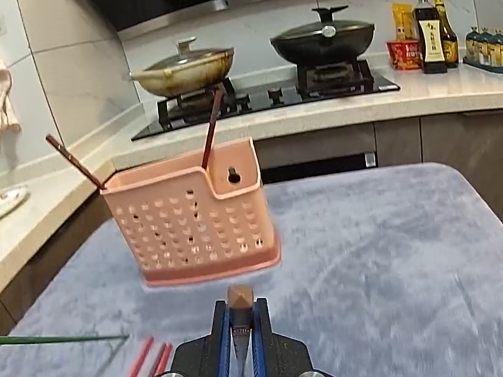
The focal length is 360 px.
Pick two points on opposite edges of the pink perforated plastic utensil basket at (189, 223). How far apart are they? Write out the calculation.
Real size ≈ 15.9 cm
Opposite edges: (174, 157), (207, 279)
Size in pixels = √((207 - 174)² + (279 - 157)²) = 126 px
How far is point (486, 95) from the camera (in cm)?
68.4
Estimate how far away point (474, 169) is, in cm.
79.8
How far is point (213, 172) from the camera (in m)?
0.441
